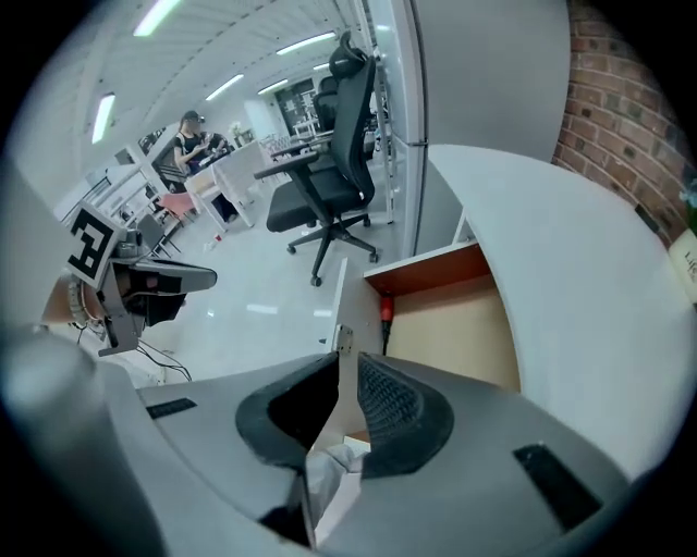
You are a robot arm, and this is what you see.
How far away does point (x=433, y=337) sit from the point where this was shot? No need to be exact. Say it as you would aloud. Answer: two hundred seventy-five millimetres
Farther one, point (x=345, y=314) or point (x=271, y=172)? Answer: point (x=271, y=172)
Checking: how far is point (x=481, y=195) from my camera right now? No need to be exact. Say it as you would aloud. Answer: ninety-seven millimetres
